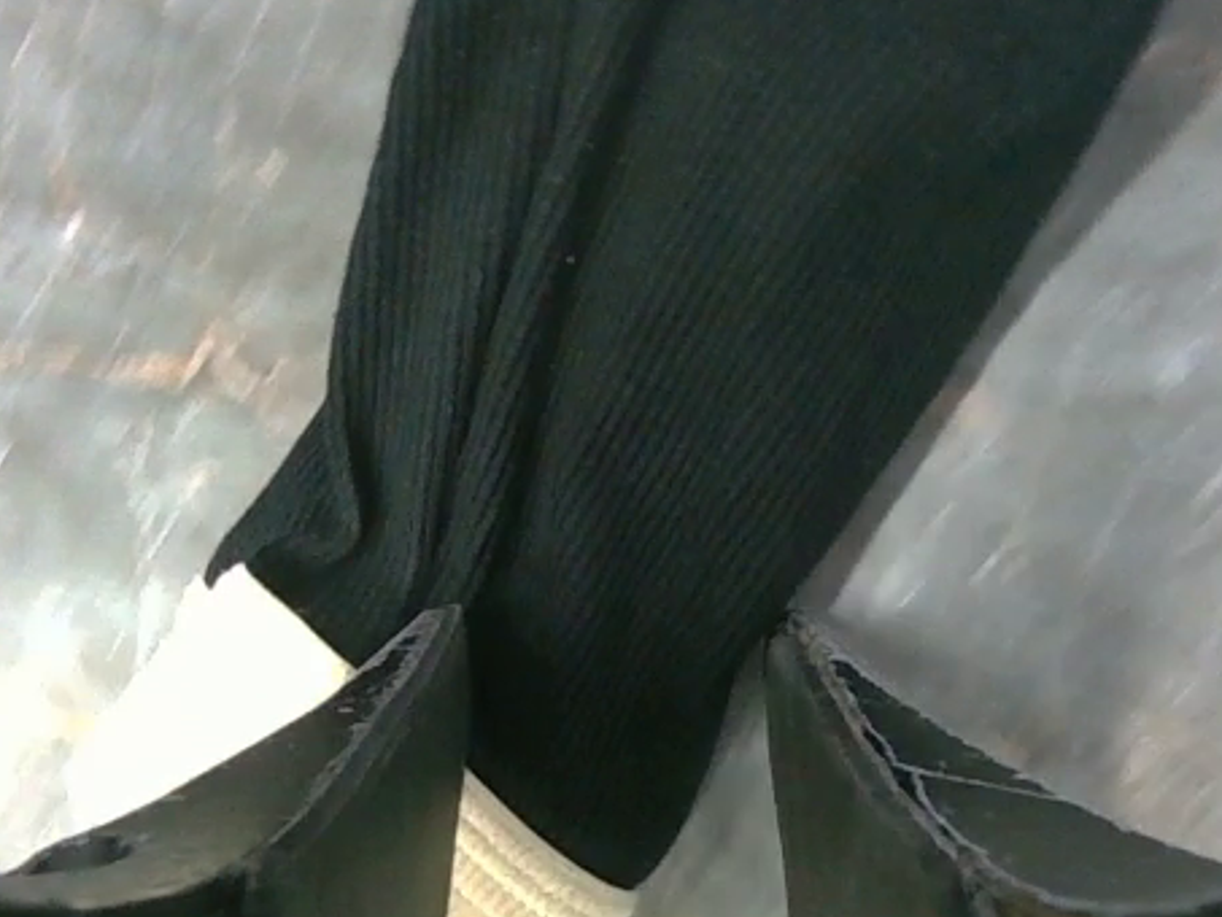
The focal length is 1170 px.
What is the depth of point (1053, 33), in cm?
13.8
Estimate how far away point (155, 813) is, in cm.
8.5
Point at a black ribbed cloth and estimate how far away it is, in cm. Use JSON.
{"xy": [764, 66], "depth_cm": 14.1}
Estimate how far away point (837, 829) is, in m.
0.099
